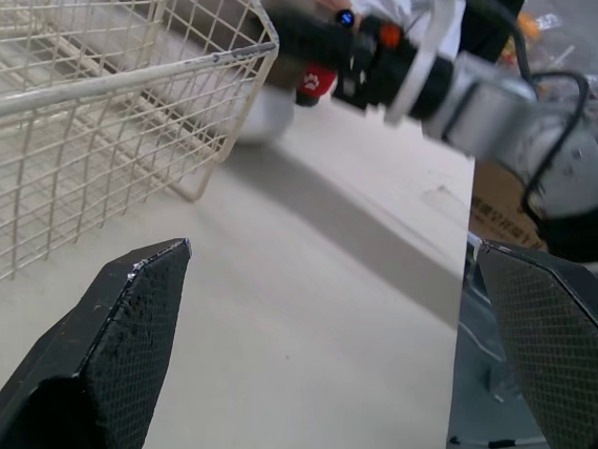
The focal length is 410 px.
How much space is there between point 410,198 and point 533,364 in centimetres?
33.8

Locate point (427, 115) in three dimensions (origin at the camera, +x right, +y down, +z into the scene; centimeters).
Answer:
(9.0, -7.6, 28.8)

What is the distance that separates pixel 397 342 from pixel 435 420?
0.05 meters

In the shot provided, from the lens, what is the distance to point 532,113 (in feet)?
0.89

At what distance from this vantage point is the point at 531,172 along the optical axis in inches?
11.09

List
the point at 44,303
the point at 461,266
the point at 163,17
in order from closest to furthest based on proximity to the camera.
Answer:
the point at 44,303 → the point at 163,17 → the point at 461,266

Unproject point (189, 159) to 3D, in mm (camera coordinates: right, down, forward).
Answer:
(-69, -41, 258)

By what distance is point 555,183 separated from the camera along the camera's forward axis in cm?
28.0

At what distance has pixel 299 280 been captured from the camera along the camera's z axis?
254 millimetres

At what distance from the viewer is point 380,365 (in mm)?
238

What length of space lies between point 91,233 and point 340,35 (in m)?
0.19

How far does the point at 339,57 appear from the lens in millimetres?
270

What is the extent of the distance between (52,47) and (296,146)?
0.638ft

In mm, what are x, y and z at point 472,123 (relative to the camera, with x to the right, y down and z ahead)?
(119, -69, 281)

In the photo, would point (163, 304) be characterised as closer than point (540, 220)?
Yes

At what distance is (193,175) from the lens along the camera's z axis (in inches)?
10.48

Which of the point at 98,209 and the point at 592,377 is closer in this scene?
the point at 592,377

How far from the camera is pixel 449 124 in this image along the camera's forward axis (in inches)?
11.33

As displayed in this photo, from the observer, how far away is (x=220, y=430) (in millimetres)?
171

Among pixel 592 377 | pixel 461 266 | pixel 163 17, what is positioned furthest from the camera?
pixel 461 266

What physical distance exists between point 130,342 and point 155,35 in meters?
0.23

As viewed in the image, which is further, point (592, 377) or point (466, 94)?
point (466, 94)

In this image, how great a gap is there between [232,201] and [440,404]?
0.584ft
